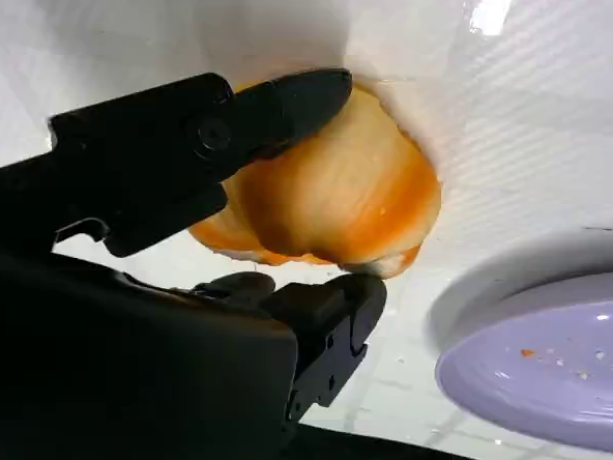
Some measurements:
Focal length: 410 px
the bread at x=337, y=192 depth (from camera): 5.0 inches
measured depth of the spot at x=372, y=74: 5.2 inches
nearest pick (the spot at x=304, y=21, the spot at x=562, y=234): The spot at x=304, y=21
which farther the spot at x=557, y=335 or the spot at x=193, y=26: The spot at x=557, y=335
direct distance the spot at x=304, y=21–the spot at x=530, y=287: 6.1 inches
